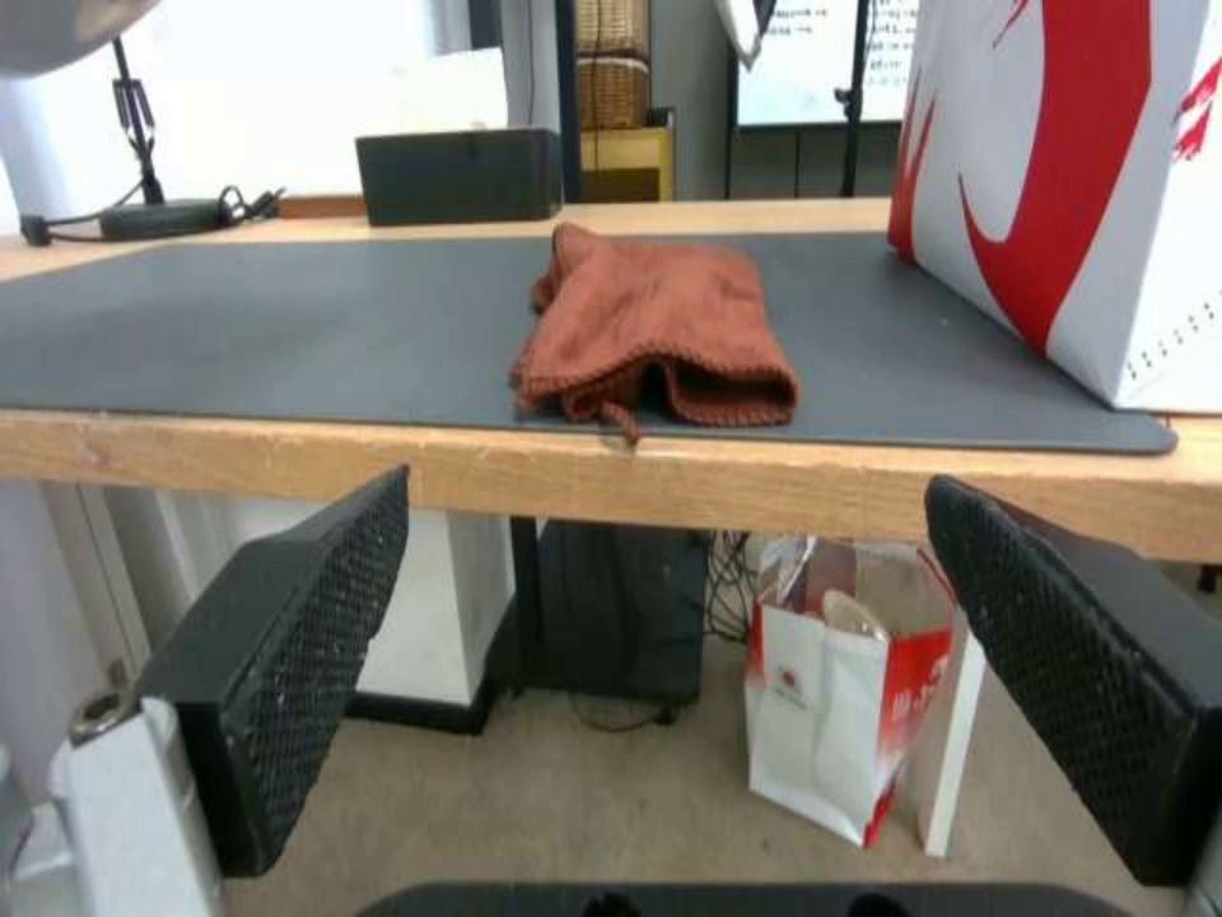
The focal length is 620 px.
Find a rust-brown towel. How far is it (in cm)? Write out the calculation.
Position in the image: (657, 319)
Edge pixels: (534, 322), (787, 358)
Size in the image = √((787 − 534)² + (358 − 322)²) = 256 px
Real size ≈ 10.7 cm
Depth = focal length × real size / size in the image = 620 × 10.7 / 256 = 25.9 cm
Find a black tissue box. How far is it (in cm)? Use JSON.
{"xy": [458, 177], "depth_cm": 71.9}
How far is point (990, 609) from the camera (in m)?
0.102
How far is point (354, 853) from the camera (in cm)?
99.9
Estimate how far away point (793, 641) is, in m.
0.941
